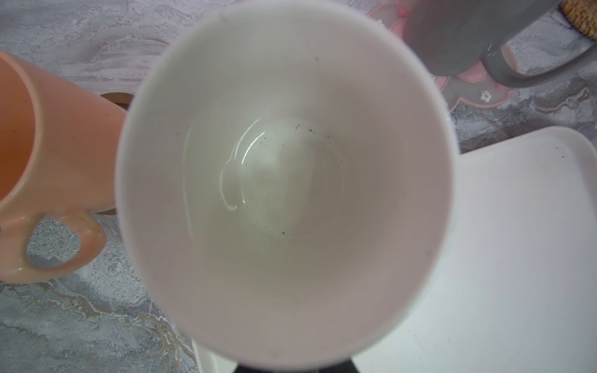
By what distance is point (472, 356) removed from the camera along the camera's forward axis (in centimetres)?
18.6

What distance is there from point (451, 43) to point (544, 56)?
121mm

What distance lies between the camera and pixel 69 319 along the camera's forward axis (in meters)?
0.20

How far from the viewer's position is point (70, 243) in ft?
0.68

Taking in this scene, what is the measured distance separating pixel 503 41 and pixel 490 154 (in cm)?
8.6

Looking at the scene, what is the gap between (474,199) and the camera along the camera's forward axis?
0.19 meters

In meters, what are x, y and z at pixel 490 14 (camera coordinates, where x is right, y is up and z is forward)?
(0.128, 0.104, 0.138)

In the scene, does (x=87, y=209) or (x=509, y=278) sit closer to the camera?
(x=87, y=209)

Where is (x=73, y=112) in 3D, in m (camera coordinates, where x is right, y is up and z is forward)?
(-0.130, 0.038, 0.122)

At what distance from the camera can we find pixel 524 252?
18.9cm

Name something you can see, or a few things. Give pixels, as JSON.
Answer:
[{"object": "lavender cup", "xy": [284, 180]}]

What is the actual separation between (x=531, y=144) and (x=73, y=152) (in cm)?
35.4

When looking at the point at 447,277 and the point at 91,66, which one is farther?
the point at 91,66

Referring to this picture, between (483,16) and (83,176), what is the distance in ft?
0.91

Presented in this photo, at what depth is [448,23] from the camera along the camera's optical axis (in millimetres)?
159

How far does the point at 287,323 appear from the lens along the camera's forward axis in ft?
0.21

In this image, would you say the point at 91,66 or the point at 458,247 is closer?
the point at 458,247

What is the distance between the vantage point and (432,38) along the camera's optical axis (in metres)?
0.17
